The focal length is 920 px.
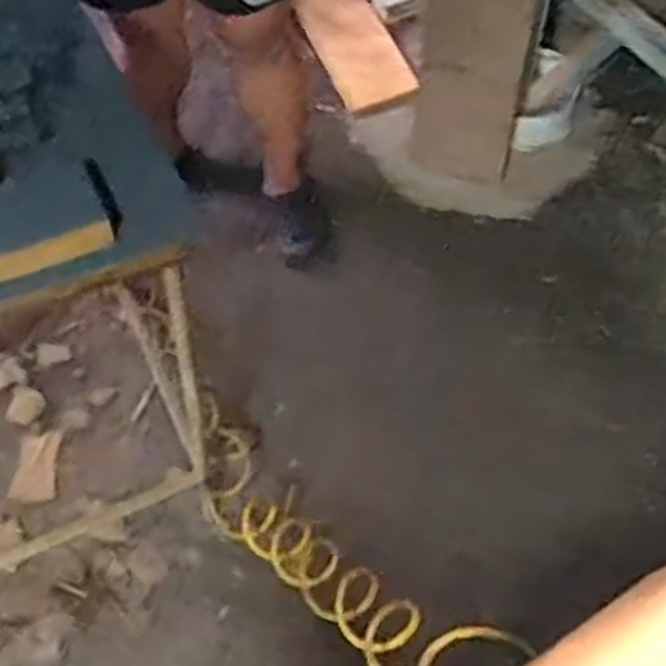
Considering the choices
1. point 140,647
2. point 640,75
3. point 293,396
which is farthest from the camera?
point 640,75

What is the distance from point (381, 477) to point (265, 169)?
792 millimetres

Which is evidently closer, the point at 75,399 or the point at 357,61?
the point at 75,399

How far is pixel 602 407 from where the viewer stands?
6.108 ft

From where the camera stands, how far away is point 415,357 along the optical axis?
1.824 m

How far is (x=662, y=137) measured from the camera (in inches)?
89.86

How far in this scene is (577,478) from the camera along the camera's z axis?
1847 millimetres

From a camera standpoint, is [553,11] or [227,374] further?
[553,11]

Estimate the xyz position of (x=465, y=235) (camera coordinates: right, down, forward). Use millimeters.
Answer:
(297, -218, 2050)

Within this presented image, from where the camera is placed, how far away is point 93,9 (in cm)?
173.8

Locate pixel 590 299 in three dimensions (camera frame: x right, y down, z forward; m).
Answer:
(0.555, -0.074, 1.977)

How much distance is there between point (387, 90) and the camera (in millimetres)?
2394

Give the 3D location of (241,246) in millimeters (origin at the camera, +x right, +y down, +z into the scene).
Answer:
(-204, -195, 2052)

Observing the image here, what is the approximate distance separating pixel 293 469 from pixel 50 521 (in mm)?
461

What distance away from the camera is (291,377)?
179.0cm

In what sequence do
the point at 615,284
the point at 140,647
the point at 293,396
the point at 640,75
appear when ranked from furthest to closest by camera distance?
the point at 640,75 > the point at 615,284 > the point at 293,396 > the point at 140,647

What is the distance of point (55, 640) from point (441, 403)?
81.6 cm

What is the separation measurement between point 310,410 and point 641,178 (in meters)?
1.129

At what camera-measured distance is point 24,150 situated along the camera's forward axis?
1.074 meters

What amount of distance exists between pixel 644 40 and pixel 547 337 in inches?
24.60

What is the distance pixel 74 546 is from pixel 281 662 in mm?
414

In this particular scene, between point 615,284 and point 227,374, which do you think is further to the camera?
point 615,284

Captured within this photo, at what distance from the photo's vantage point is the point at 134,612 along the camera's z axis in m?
1.643
